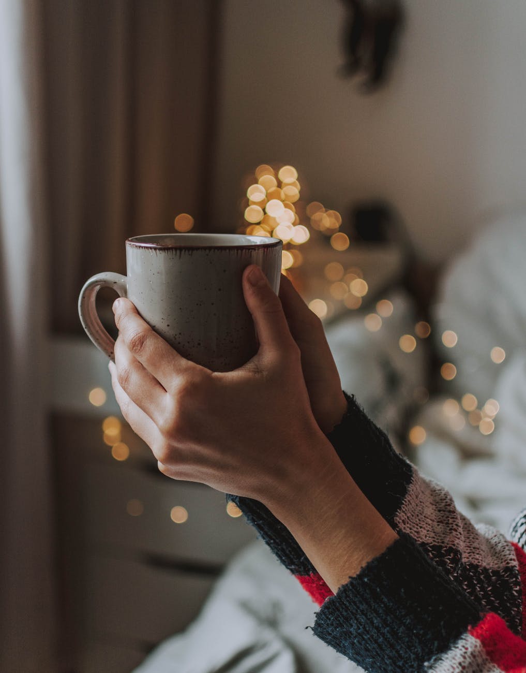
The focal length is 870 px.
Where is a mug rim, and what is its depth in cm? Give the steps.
Pixel: (182, 246)
Edge pixels: (125, 242), (282, 242)
Apparent size = 282 - 125 = 157 px
Actual size ≈ 9.1 cm
Depth = focal length * actual size / apparent size = 870 * 9.1 / 157 = 50.4 cm
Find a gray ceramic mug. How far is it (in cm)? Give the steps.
Pixel: (190, 294)
Edge pixels: (78, 300), (279, 288)
Apparent size = sqrt((279 - 78)^2 + (300 - 288)^2) = 201 px
Actual size ≈ 11.4 cm
Depth = focal length * actual size / apparent size = 870 * 11.4 / 201 = 49.3 cm
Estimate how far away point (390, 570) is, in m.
0.482
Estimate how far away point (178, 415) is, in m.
0.463
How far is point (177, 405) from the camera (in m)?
0.464
